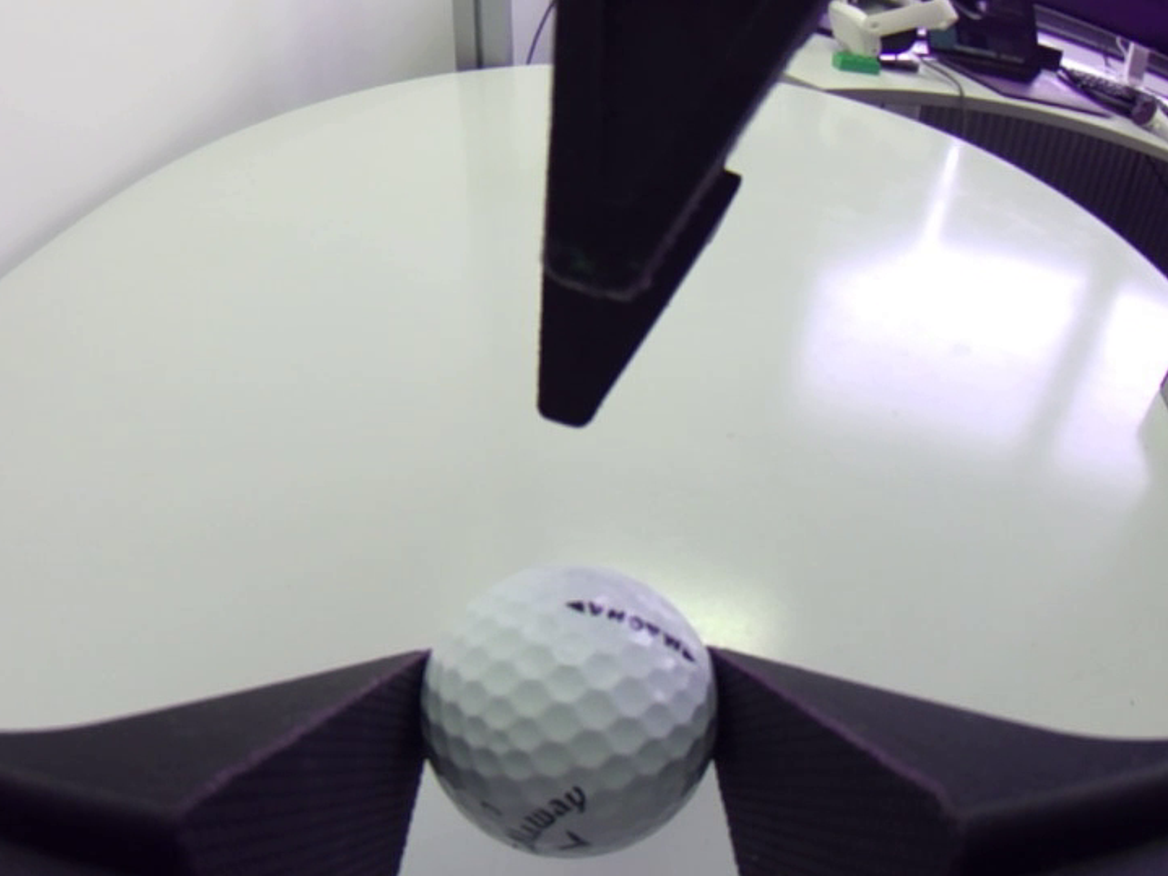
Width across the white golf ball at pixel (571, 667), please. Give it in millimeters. About 49mm.
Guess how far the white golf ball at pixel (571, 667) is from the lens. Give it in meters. Somewhere near 0.111m.
